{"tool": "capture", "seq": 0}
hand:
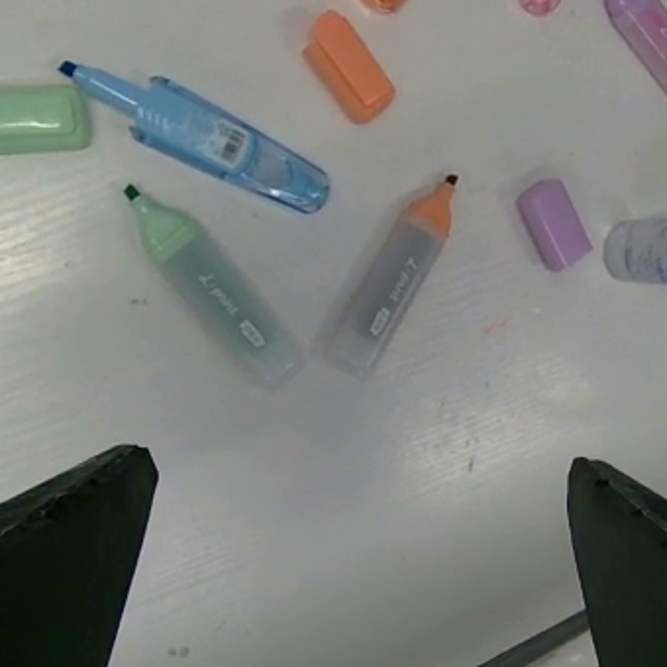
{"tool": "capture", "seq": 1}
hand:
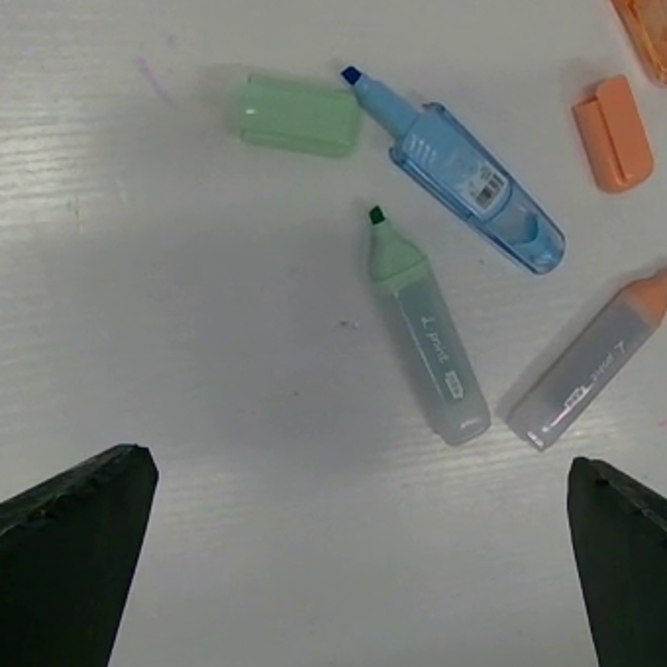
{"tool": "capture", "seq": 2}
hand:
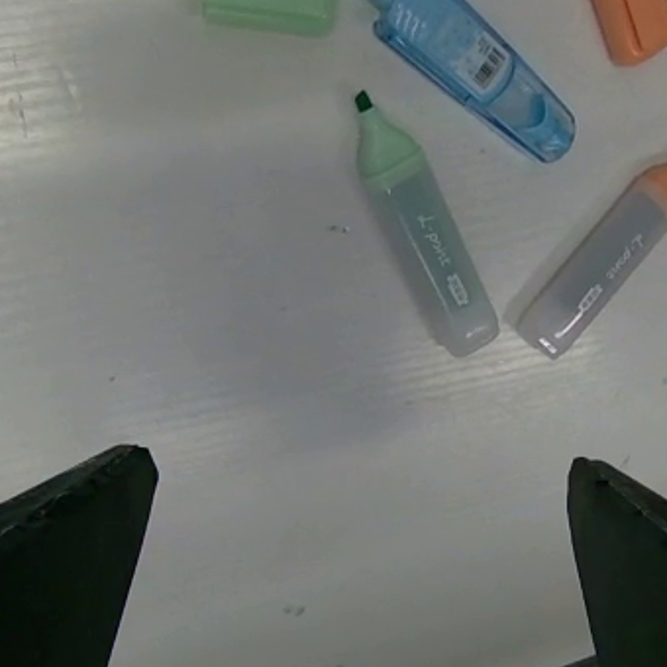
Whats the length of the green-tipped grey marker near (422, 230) The physical length of the green-tipped grey marker near (422, 230) comes to roughly 10.4 cm.
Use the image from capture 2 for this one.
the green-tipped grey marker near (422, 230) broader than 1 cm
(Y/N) Y
